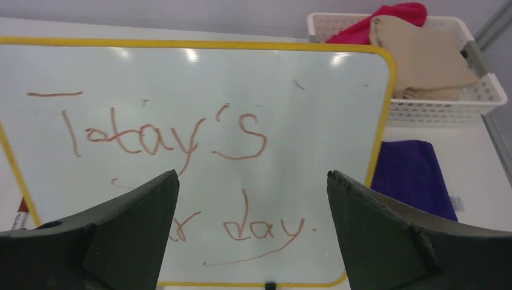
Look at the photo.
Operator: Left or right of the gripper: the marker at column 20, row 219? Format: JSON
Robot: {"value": "left"}
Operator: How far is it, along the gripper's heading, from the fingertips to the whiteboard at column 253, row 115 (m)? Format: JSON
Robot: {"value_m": 0.083}
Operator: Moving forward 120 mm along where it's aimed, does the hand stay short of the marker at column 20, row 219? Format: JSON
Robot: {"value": false}
